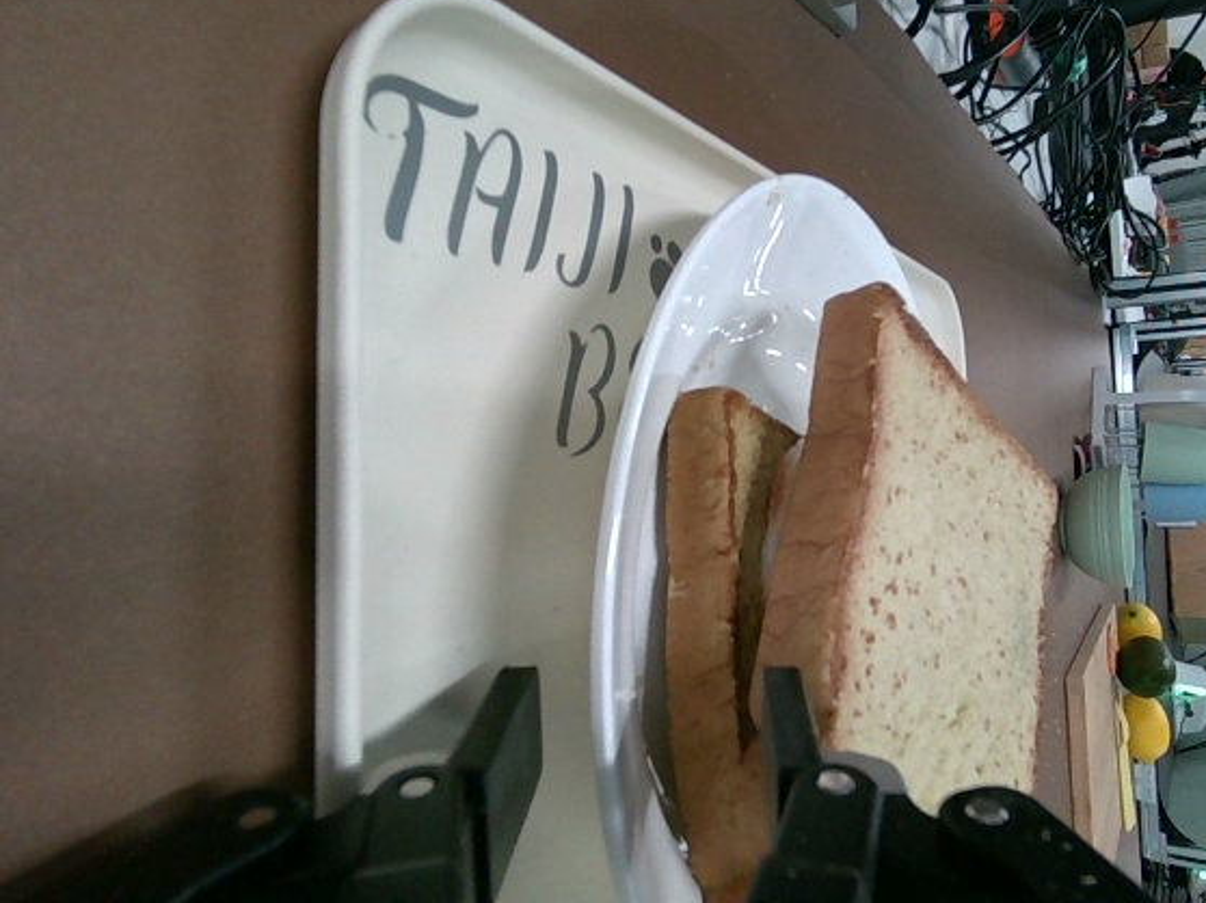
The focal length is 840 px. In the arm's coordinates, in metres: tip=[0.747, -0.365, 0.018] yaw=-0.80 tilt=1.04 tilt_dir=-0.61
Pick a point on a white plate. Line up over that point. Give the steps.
White plate: at (738, 314)
Where the gripper would land: (645, 710)
Gap right in the picture: about 0.053 m
Gap up in the picture: about 0.086 m
Picture right, in the arm's axes = (cos(yaw), sin(yaw)) = (cos(-0.80), sin(-0.80)) = (0.697, -0.717)
Picture up, in the arm's axes = (-sin(yaw), cos(yaw)) = (0.717, 0.697)
Move = gap right * picture right + gap up * picture up = 0.053 * (0.697, -0.717) + 0.086 * (0.717, 0.697) = (0.099, 0.022) m
New position = tip + move = (0.747, -0.365) + (0.099, 0.022) = (0.846, -0.343) m
Length of the move = sqrt(0.099^2 + 0.022^2) = 0.101 m
Lined up before the move (within 0.02 m)? 0.101 >= 0.02, so no
